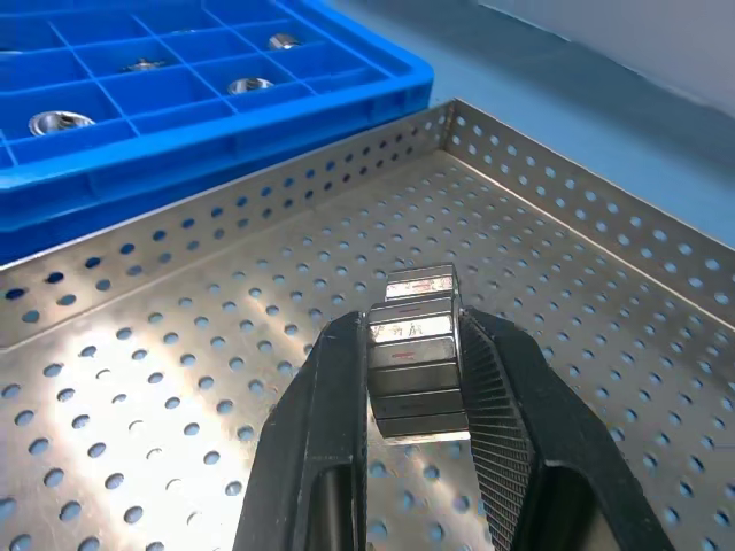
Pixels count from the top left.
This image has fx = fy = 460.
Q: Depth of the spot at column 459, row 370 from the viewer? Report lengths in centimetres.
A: Roughly 9.0 centimetres from the viewpoint.
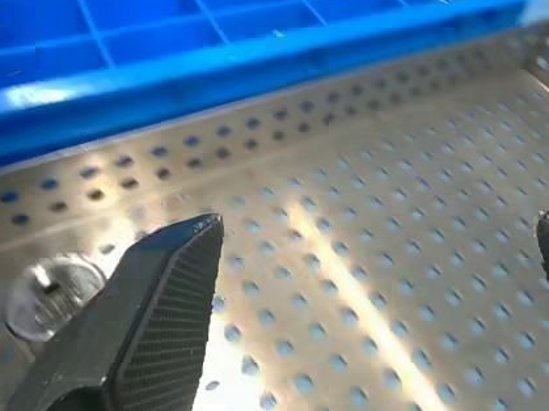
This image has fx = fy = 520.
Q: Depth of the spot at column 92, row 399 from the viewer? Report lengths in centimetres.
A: Roughly 6.0 centimetres from the viewpoint.
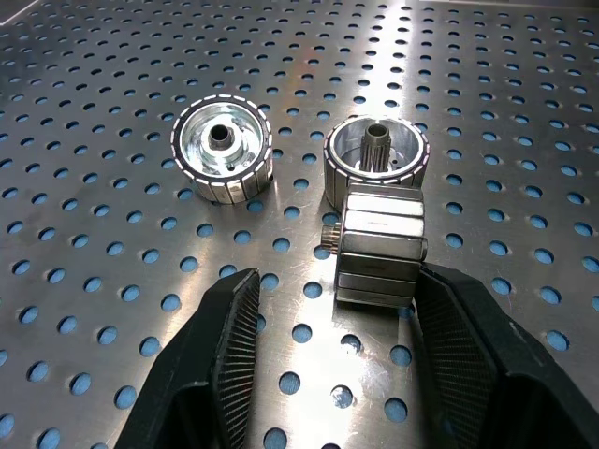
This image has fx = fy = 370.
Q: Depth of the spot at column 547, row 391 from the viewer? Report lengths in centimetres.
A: Roughly 6.1 centimetres from the viewpoint.
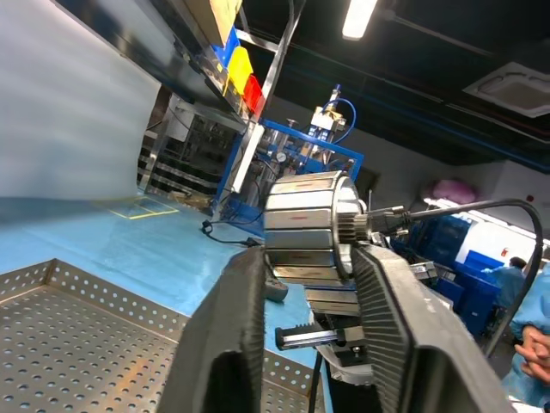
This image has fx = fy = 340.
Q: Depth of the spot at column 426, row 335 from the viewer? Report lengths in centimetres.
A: Roughly 6.1 centimetres from the viewpoint.
